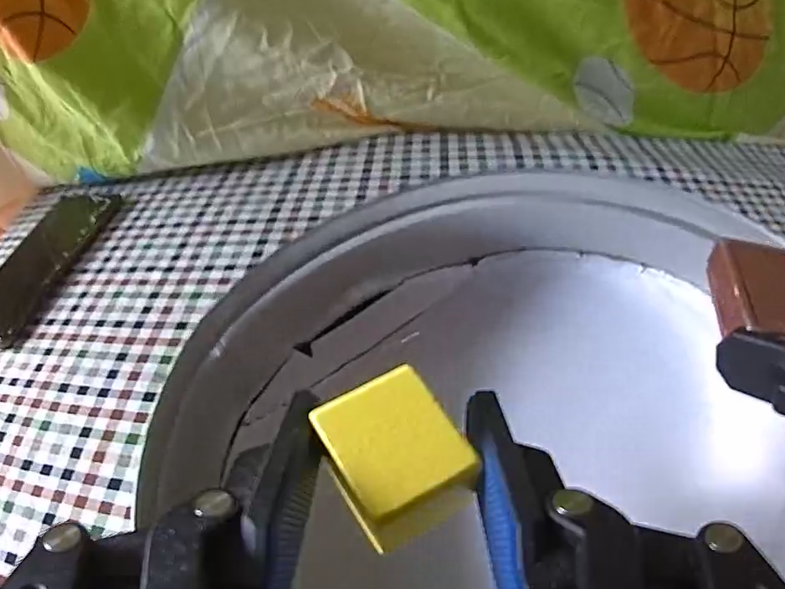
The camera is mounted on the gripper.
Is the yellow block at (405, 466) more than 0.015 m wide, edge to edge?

yes

